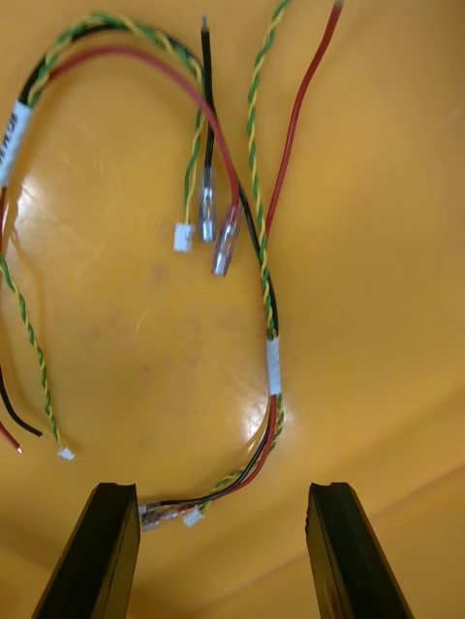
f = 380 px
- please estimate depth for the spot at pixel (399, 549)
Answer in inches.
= 6.7
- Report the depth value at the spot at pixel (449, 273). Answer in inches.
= 5.1
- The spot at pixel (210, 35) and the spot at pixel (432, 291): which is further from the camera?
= spot at pixel (432, 291)
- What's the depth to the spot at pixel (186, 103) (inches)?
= 4.2
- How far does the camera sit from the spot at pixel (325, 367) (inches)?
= 5.7
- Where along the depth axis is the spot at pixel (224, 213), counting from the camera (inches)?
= 4.6
